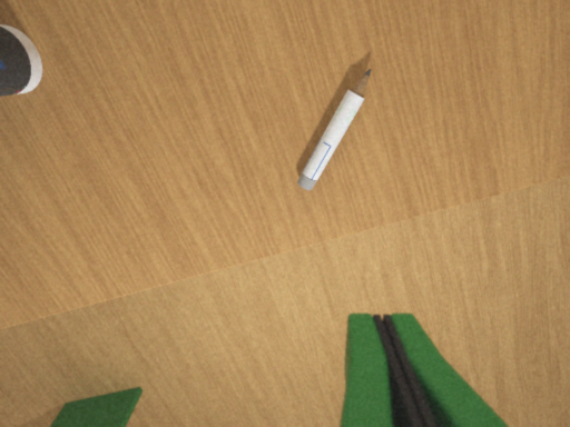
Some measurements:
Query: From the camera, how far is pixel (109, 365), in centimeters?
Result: Its depth is about 179.3 centimeters.
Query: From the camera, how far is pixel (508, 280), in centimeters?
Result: Its depth is about 148.2 centimeters.
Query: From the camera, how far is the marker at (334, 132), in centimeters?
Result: Its depth is about 33.5 centimeters.
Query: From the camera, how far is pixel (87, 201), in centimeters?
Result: Its depth is about 39.6 centimeters.
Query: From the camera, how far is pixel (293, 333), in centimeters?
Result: Its depth is about 165.1 centimeters.
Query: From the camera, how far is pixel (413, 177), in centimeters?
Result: Its depth is about 36.6 centimeters.
